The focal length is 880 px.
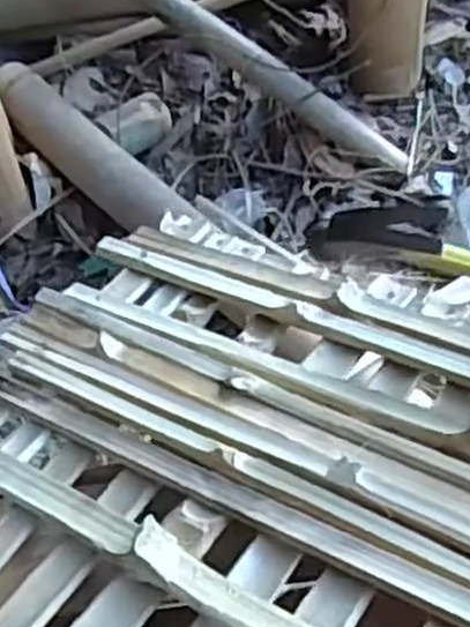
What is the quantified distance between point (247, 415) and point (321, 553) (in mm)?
109

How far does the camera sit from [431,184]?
3.765 feet

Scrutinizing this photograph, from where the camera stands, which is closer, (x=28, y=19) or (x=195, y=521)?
(x=195, y=521)

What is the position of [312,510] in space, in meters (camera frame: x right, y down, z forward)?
(0.044, 0.112, 0.495)

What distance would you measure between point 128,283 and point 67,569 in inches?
10.09

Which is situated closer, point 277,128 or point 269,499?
point 269,499

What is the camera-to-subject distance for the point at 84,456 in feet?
1.854

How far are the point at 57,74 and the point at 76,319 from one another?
715 millimetres

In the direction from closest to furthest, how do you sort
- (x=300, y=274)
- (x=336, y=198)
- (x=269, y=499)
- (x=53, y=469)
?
(x=269, y=499) → (x=53, y=469) → (x=300, y=274) → (x=336, y=198)

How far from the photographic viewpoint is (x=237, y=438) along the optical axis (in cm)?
54.0

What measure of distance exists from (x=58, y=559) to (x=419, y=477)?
218 mm

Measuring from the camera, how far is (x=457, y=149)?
1.184 metres

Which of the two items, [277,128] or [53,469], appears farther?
[277,128]

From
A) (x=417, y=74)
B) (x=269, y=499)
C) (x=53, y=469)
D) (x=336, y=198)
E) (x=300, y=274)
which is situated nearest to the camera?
(x=269, y=499)

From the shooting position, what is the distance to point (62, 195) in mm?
1133

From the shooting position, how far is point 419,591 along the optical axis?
45.5cm

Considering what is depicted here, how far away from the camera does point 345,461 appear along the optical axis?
0.512m

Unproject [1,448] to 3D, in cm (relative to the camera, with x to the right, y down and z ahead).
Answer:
(-15.6, 9.0, 57.5)

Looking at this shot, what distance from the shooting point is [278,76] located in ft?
3.786

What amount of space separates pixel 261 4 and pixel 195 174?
27.3 cm

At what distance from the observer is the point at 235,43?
1140mm

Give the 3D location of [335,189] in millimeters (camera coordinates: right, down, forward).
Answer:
(126, -154, 1143)

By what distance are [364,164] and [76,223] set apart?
1.236 ft
